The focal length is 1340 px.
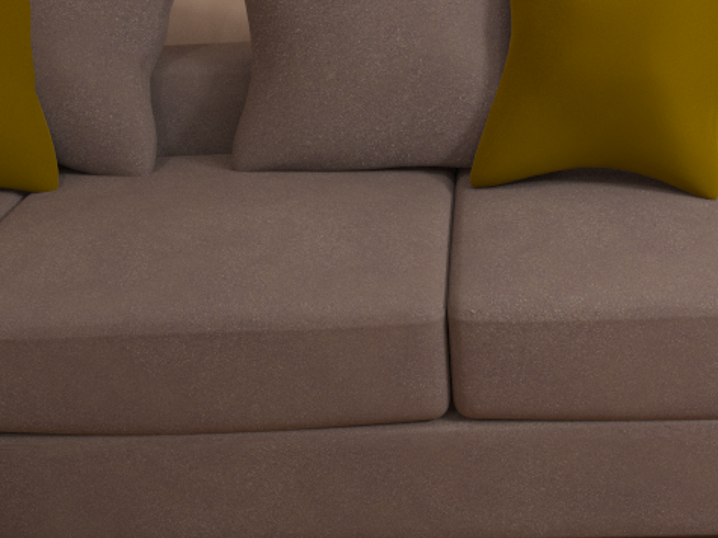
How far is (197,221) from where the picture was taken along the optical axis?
2725mm

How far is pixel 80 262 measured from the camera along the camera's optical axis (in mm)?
2599

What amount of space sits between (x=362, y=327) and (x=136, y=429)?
0.47m

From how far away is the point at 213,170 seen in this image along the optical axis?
3.13 metres

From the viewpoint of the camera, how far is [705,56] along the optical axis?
262 centimetres

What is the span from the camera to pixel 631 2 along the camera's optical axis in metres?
2.66

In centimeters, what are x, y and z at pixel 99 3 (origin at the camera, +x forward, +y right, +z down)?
(316, -61, -62)

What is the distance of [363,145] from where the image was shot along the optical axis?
2.98 m

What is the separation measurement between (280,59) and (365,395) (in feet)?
3.13

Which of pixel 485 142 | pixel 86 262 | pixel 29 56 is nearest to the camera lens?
pixel 86 262

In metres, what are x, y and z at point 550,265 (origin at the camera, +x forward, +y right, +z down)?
(2.44, 0.35, -0.01)

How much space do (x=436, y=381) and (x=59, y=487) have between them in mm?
752

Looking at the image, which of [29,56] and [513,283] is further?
[29,56]

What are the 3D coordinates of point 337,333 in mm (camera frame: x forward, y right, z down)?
(2376, -37, 114)

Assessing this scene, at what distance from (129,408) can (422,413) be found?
21.1 inches

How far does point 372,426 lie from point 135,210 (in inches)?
29.4

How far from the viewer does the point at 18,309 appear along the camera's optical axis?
246 centimetres

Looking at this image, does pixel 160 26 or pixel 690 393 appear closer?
pixel 690 393

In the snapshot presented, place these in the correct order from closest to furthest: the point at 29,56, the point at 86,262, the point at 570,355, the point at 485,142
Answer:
the point at 570,355
the point at 86,262
the point at 485,142
the point at 29,56

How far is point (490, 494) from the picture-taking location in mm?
2484

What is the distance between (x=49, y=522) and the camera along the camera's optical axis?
2.59 meters

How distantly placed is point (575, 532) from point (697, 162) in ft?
2.49
